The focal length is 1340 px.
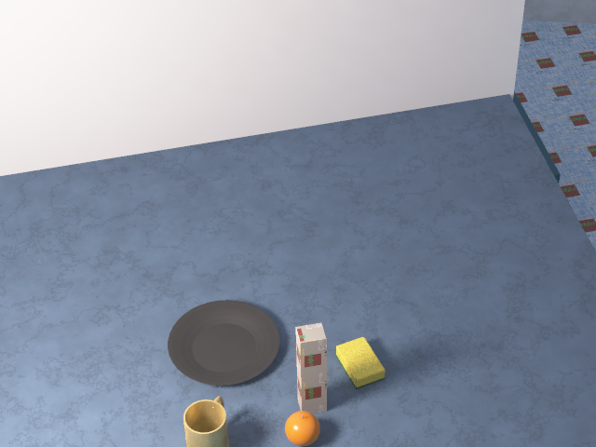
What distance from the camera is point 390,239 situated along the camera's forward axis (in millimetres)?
2861

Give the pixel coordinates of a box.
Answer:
(311, 368)

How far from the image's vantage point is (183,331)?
266.5 cm

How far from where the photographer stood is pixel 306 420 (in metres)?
2.446

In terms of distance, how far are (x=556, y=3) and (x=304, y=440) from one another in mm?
2866

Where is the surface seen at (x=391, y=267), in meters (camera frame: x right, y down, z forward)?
(0.196, 0.093, 2.801)

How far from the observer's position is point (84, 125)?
2.984 meters

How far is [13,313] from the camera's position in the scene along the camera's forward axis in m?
2.728

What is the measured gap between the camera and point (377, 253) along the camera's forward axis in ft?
9.289

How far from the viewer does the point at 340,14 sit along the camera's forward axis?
293.4 centimetres

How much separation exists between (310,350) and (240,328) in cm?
31.4

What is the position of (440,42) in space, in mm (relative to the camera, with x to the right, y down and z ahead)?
(326, -414, 3052)

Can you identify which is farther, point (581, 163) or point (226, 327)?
point (581, 163)

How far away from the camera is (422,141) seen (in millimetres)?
3090

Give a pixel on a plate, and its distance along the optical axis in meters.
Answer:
(223, 343), 2.655 meters

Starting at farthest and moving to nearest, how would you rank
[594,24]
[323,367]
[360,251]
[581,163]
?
[594,24]
[581,163]
[360,251]
[323,367]

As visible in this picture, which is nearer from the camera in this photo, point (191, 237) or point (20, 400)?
point (20, 400)

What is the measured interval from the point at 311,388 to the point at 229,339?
0.843 feet

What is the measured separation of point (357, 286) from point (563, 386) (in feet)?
1.553
